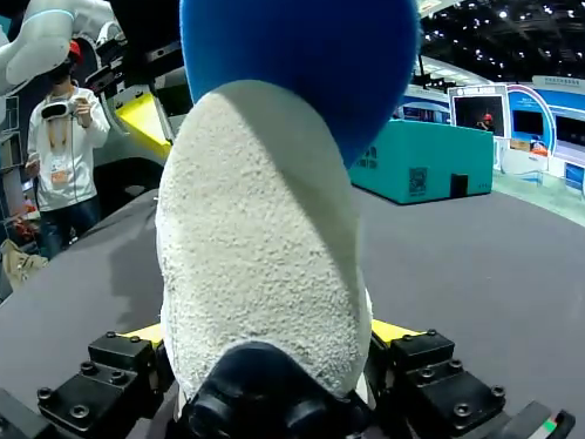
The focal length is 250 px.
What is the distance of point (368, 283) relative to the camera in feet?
0.63

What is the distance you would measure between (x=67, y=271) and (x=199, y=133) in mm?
350

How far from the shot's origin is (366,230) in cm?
29.7

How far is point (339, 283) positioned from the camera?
63 mm

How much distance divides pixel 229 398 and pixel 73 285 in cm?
28.9

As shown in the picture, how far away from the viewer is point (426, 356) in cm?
6.5

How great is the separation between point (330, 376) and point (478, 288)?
0.18 m

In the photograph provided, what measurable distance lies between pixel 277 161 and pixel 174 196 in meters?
0.03

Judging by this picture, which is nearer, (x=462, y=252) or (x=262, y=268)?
(x=262, y=268)

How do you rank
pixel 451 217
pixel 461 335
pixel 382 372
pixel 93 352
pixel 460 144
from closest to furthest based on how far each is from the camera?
pixel 93 352 < pixel 382 372 < pixel 461 335 < pixel 451 217 < pixel 460 144

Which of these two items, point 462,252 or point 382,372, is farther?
point 462,252

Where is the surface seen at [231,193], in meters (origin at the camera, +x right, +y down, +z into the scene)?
(-0.016, -0.007, 0.063)

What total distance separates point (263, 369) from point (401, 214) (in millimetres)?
345

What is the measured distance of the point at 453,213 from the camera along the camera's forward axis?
334 mm

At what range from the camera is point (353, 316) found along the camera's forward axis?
0.205ft

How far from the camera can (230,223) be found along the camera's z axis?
0.06m

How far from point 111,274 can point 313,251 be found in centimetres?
27.7

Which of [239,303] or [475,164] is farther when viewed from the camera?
[475,164]

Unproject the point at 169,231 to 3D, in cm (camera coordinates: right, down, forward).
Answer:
(-3.4, 0.3, 6.4)

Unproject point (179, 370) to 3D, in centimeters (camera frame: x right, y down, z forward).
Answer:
(-3.2, 4.3, 5.7)

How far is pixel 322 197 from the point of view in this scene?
2.59 inches

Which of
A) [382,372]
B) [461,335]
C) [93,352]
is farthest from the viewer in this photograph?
[461,335]

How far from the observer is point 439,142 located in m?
0.37
